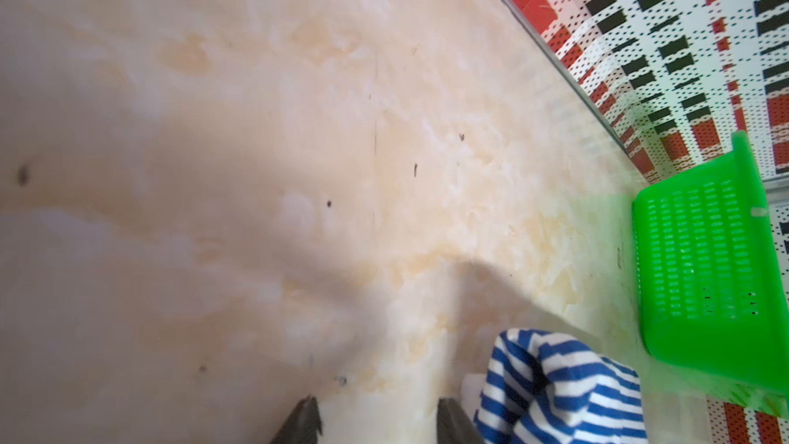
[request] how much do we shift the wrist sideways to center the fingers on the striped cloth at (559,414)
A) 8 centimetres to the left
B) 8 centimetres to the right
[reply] B
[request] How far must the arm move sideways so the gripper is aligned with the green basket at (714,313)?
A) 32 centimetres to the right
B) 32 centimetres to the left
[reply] A
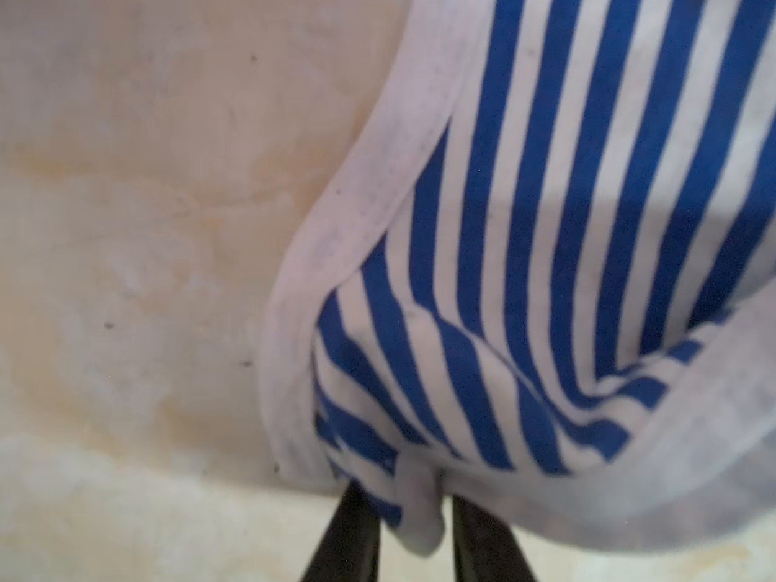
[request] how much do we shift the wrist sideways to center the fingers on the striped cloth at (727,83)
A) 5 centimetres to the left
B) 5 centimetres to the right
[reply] B
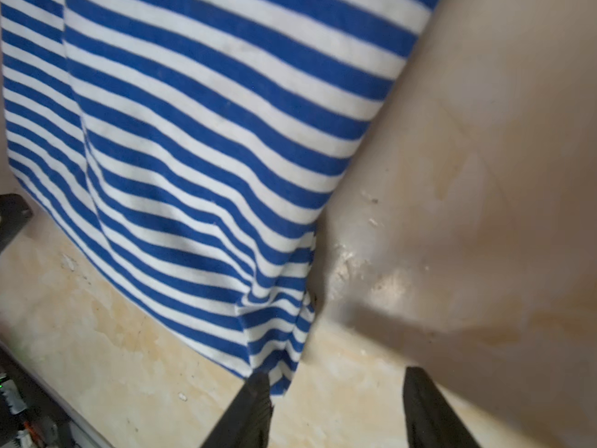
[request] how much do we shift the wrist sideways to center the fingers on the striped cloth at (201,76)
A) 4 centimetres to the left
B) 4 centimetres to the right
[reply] A
